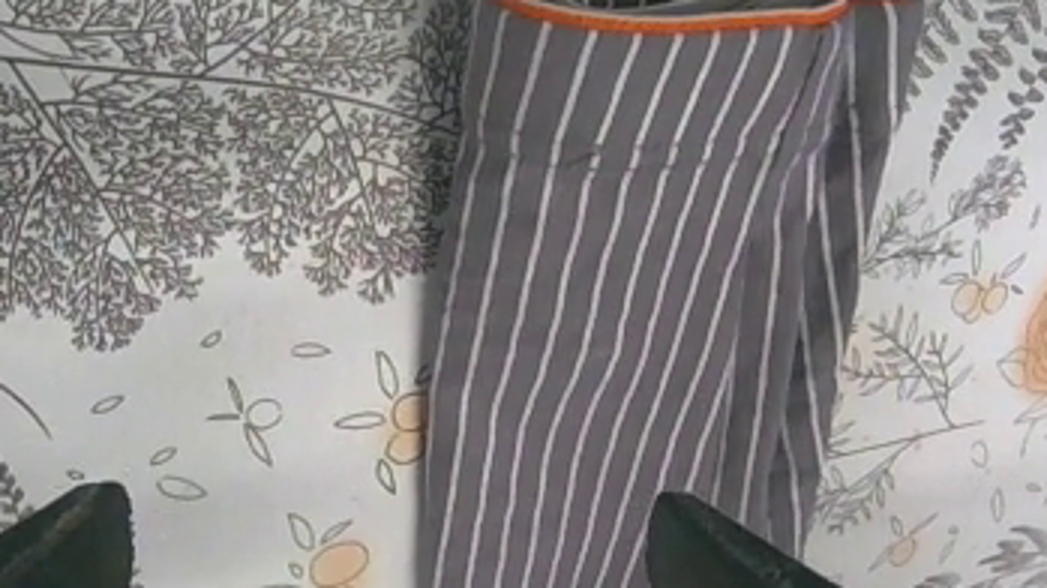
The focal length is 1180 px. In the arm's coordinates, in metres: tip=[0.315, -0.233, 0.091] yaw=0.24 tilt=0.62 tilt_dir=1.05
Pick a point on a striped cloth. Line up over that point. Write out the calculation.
Striped cloth: at (682, 82)
Going straight down, the gripper lands at: (211, 319)
Error right in the image: about 0.070 m
Error up in the image: about 0.043 m
Image right, in the arm's axes = (cos(yaw), sin(yaw)) = (cos(0.24), sin(0.24)) = (0.971, 0.238)
Image up, in the arm's axes = (-sin(yaw), cos(yaw)) = (-0.238, 0.971)
Move = error right * image right + error up * image up = 0.070 * (0.971, 0.238) + 0.043 * (-0.238, 0.971) = (0.058, 0.058) m
New position = tip + move = (0.315, -0.233) + (0.058, 0.058) = (0.373, -0.175) m
Distance to move = sqrt(0.058^2 + 0.058^2) = 0.082 m
Lined up before moving (within 0.02 m)? 0.082 >= 0.02, so no
